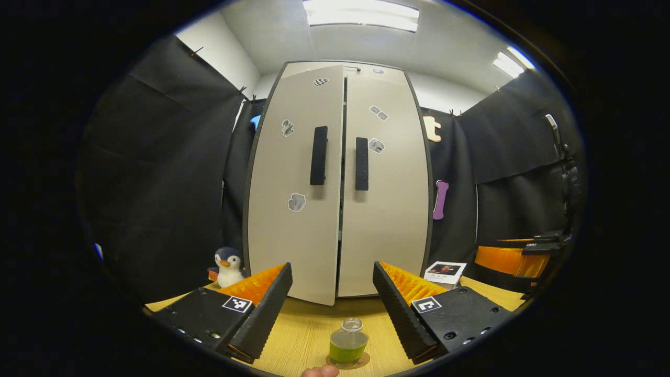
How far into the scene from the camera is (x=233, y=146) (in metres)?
1.10

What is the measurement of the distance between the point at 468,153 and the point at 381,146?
1142 millimetres

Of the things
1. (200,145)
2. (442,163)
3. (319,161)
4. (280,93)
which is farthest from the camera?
(442,163)

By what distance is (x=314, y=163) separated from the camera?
1.194 feet

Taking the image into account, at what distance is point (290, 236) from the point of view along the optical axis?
36.5cm

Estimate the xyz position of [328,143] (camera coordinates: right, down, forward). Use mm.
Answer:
(-23, -124, 374)

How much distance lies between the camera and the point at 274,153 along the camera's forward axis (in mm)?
407

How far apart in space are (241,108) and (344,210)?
4.976ft

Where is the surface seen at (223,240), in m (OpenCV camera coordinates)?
(-0.814, 0.387, 0.947)

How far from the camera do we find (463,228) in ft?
3.32

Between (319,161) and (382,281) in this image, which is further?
(319,161)

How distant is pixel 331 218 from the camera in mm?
351

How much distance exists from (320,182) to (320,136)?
12.4cm

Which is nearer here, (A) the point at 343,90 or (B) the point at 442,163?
(A) the point at 343,90

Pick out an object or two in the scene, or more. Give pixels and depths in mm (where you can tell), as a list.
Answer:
- coaster (361, 362)
- wooden desk (303, 334)
- cabinet (337, 183)
- bottle (348, 343)
- toy penguin (228, 266): 476 mm

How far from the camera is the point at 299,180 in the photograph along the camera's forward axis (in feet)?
1.24

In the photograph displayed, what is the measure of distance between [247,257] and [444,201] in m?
1.23

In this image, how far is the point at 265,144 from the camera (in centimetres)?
41.9
